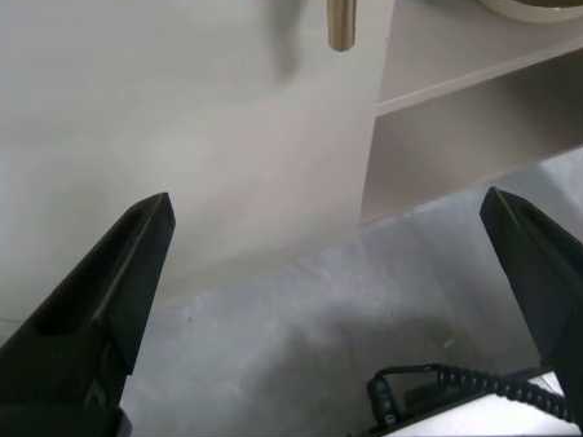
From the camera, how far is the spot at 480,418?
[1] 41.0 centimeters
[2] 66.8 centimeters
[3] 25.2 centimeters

1

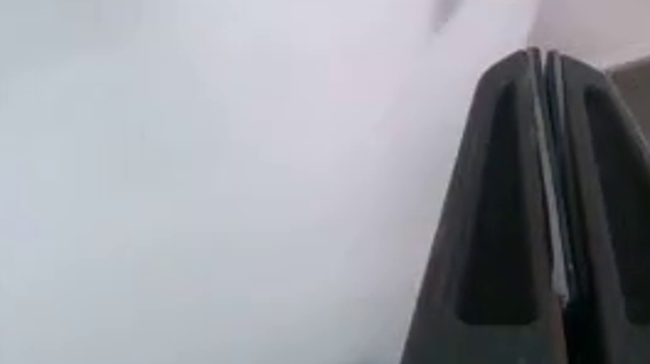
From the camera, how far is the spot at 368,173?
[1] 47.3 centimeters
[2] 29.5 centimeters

1

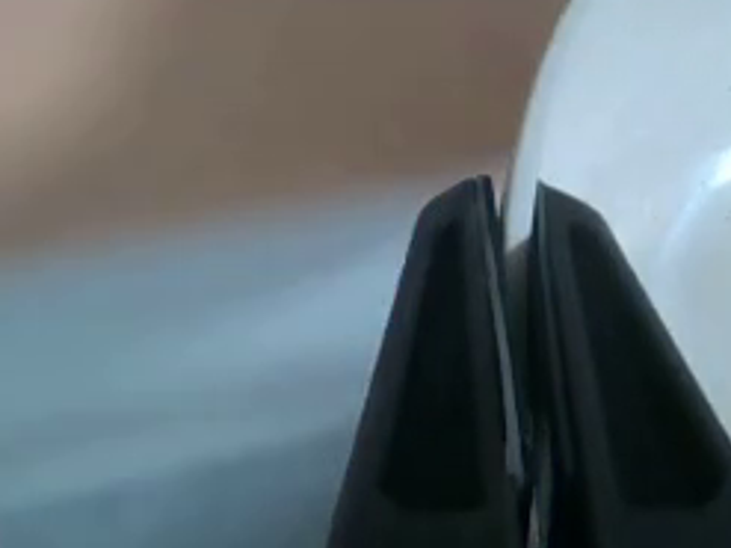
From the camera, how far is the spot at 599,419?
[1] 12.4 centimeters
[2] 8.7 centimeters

2

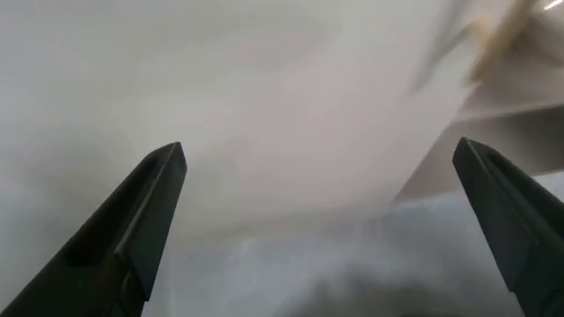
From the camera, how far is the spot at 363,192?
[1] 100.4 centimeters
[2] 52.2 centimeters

2

